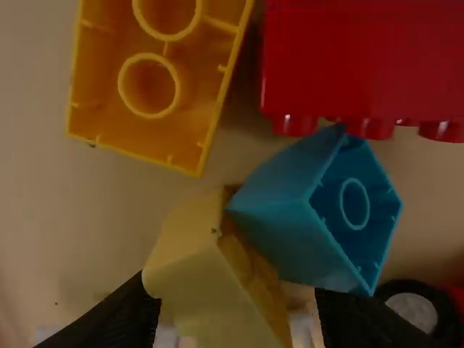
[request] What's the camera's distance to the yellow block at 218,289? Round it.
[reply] 6 cm.
